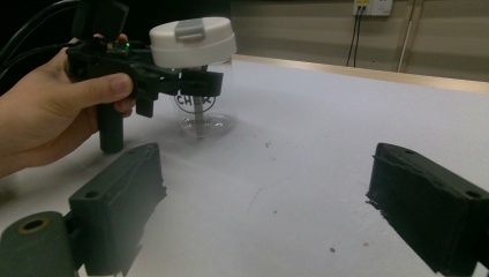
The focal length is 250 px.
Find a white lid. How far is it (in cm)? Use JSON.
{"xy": [194, 43], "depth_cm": 21.0}
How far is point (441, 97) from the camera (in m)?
0.317
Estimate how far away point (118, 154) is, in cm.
26.9
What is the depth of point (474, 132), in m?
0.252
